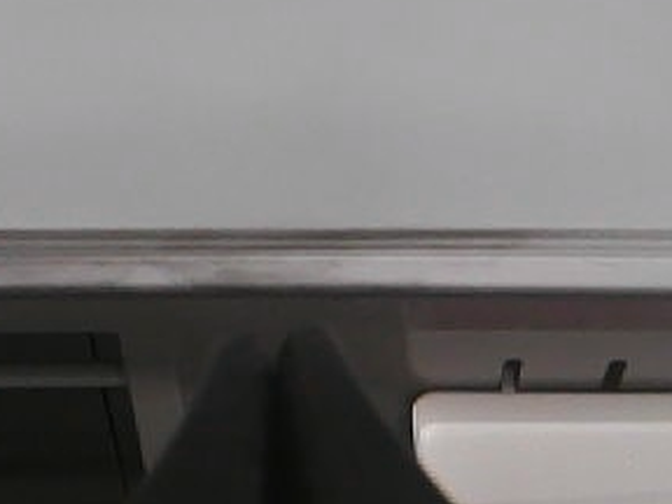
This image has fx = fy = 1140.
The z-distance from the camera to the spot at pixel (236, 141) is 32.8 cm.
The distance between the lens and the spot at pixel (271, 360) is 10.8 cm.
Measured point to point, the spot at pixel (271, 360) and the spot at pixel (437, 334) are 33.4 cm apart.
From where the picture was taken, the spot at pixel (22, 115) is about 32.3 cm away.
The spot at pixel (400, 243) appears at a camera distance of 34.2 cm.
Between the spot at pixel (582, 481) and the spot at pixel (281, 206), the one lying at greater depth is the spot at pixel (582, 481).
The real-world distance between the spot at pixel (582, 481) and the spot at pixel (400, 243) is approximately 16.4 cm.
